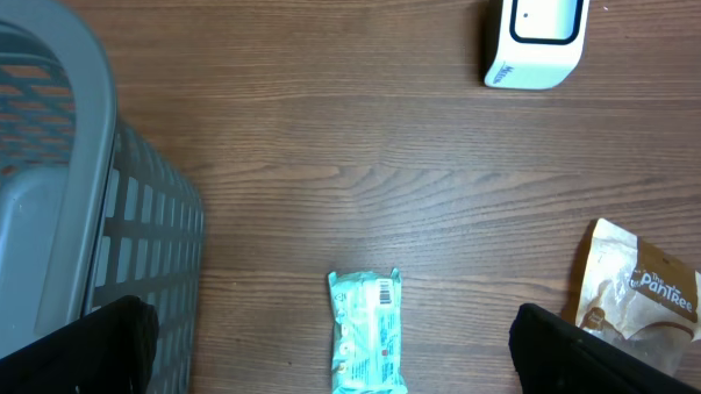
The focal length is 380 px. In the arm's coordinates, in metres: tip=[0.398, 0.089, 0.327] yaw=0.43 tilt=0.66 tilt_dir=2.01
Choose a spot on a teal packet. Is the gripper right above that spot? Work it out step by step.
Teal packet: pixel (366, 291)
Spot straight below the gripper: (331, 276)
Error right in the picture ≈ 0.037 m
Error up in the picture ≈ -0.015 m
Picture right, in the arm's axes = (cos(yaw), sin(yaw)) = (cos(0.43), sin(0.43)) = (0.909, 0.417)
Picture up, in the arm's axes = (-sin(yaw), cos(yaw)) = (-0.417, 0.909)
Move = error right · picture right + error up · picture up = 0.037 · (0.909, 0.417) + (-0.015) · (-0.417, 0.909) = (0.040, 0.002) m
Goal = tip + move = (0.398, 0.089) + (0.040, 0.002) = (0.438, 0.091) m
Length of the move = √(0.040² + 0.002²) = 0.040 m
Lined up (within 0.02 m)? 0.040 ≥ 0.02, so no
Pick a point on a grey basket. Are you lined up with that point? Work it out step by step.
Grey basket: pixel (81, 220)
Spot straight below the gripper: (331, 276)
Error right in the picture ≈ -0.099 m
Error up in the picture ≈ 0.030 m
Picture right, in the arm's axes = (cos(yaw), sin(yaw)) = (cos(0.43), sin(0.43)) = (0.909, 0.417)
Picture up, in the arm's axes = (-sin(yaw), cos(yaw)) = (-0.417, 0.909)
Move = error right · picture right + error up · picture up = -0.099 · (0.909, 0.417) + 0.030 · (-0.417, 0.909) = (-0.103, -0.014) m
Goal = tip + move = (0.398, 0.089) + (-0.103, -0.014) = (0.295, 0.075) m
Length of the move = √((-0.103)² + (-0.014)²) = 0.104 m
Lined up (within 0.02 m)? 0.104 ≥ 0.02, so no
